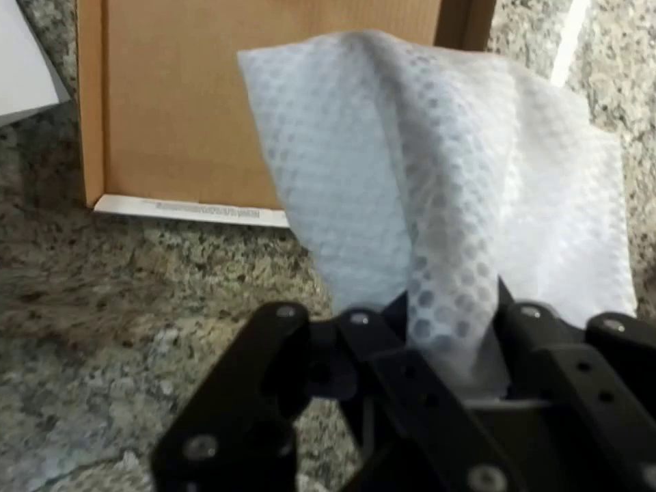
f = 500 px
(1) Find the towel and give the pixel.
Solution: (x=349, y=164)
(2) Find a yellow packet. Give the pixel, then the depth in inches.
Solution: I can't spot any yellow packet.
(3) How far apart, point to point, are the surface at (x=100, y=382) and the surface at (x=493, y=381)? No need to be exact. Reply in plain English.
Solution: Straight-line distance, the surface at (x=100, y=382) to the surface at (x=493, y=381): 14 inches.
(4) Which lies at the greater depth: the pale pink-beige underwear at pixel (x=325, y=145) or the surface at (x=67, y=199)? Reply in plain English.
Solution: I don't see any pale pink-beige underwear in this image.
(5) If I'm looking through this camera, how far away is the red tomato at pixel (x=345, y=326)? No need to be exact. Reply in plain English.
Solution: There isn't a red tomato in this view.
